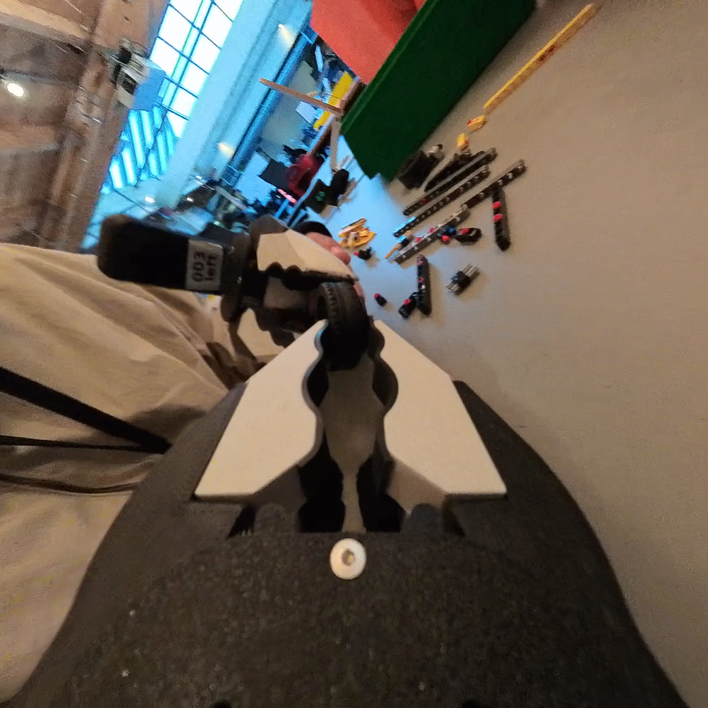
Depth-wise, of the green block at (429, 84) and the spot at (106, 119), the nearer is the green block at (429, 84).
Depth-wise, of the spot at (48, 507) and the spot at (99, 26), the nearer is the spot at (48, 507).
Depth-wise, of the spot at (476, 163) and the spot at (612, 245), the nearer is the spot at (612, 245).
